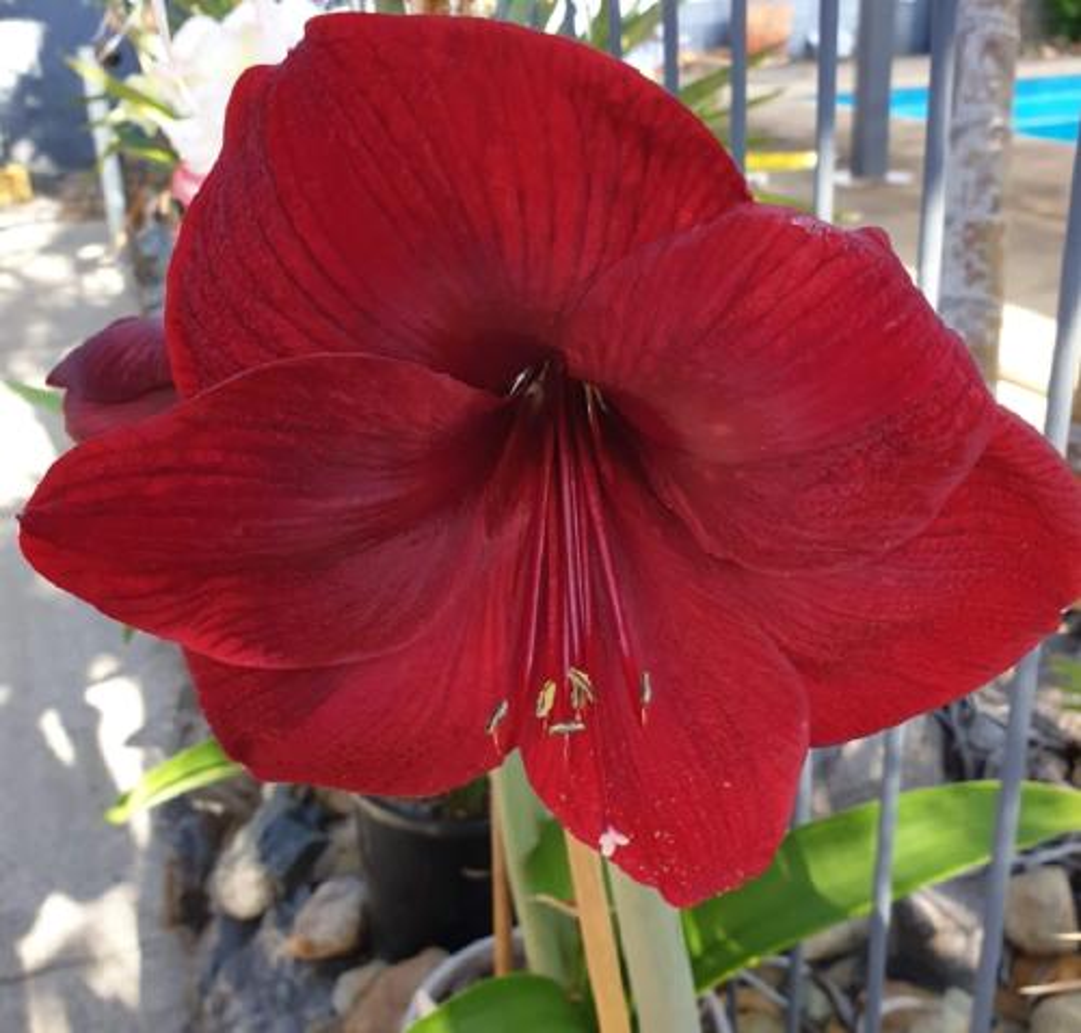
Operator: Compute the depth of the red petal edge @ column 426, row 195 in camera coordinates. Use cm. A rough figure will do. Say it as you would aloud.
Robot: thirty-four centimetres
